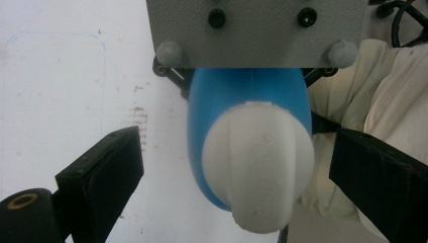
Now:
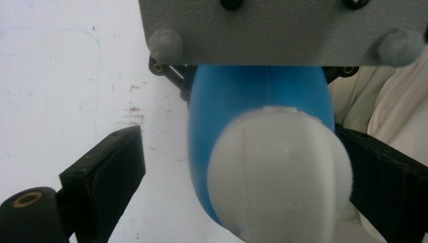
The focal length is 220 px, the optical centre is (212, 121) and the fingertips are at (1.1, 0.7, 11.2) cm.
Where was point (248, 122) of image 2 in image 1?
[232, 113]
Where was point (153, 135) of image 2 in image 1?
[157, 133]
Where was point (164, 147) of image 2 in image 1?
[167, 145]
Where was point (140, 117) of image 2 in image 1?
[144, 117]
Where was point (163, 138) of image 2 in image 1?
[166, 136]
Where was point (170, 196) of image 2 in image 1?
[173, 193]
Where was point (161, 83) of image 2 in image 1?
[163, 84]
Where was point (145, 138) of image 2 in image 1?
[149, 136]
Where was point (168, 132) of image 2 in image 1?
[170, 130]
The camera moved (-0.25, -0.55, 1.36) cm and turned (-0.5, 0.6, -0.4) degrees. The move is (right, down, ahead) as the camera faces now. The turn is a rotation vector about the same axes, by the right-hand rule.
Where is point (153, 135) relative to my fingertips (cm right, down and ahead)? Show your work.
Match in image 1: (157, 133)
Lens distortion: small
Corrected for the turn = (157, 133) rotated by (0.5, -0.6, 0.4) degrees = (154, 131)
Parallax in y = 131 - 135 = -4 px, too small to triangulate
Depth ≈ 33.8 cm
Right of the camera = (x - centre x) × depth / focal length = (153 - 212) × 33.8 / 220 = -9.1 cm
Down from the camera = (y - centre y) × depth / focal length = (135 - 121) × 33.8 / 220 = 2.2 cm
From the fingertips = (right, down, depth) - fingertips = (-9.1, 2.2, 33.8) - (1.1, 0.7, 11.2) = (-10.2, 1.5, 22.6) cm
Between the fingers? no
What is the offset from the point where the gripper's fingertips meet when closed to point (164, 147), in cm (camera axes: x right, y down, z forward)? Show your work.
Match in image 1: (167, 145)
Lens distortion: small
Corrected for the turn = (167, 145) rotated by (0.5, -0.6, 0.4) degrees = (164, 143)
Parallax in y = 143 - 147 = -4 px, too small to triangulate
Depth ≈ 33.8 cm
Right of the camera ≈ -7.6 cm
Down from the camera ≈ 4.0 cm
From the fingertips = (right, down, depth) - fingertips = (-7.6, 4.0, 33.8) - (1.1, 0.7, 11.2) = (-8.7, 3.3, 22.6) cm
Between the fingers? no
